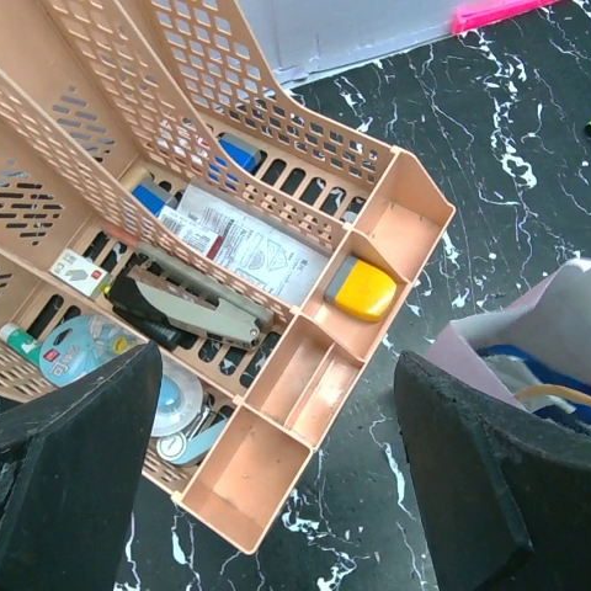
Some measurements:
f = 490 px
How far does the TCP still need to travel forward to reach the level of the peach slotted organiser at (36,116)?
19.1 cm.
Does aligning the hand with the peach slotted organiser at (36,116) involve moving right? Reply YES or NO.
NO.
